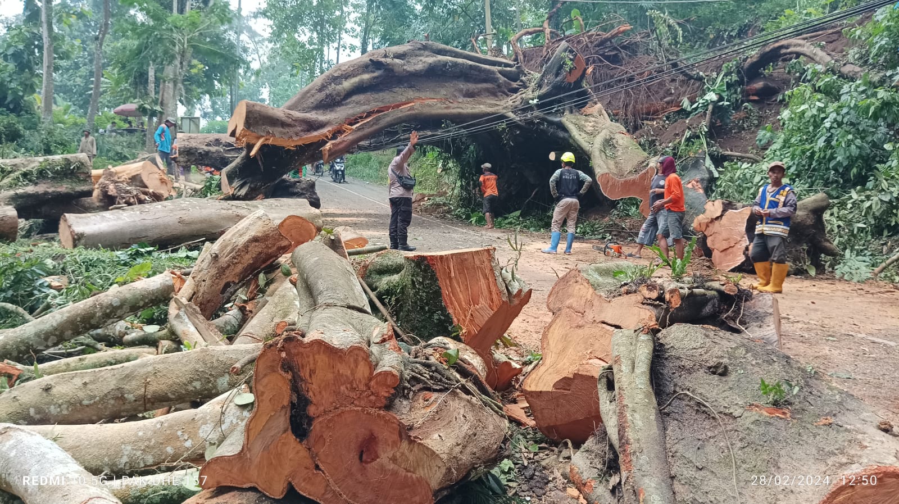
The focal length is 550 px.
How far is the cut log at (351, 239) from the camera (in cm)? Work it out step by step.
Opposite edges: (334, 229), (368, 243)
True span ~ 41.2 cm
Span in pixels = sqrt((368 - 334)**2 + (243 - 229)**2) = 37 px
Depth = focal length * true span / span in pixels = 550 * 41.2 / 37 = 612.4 cm
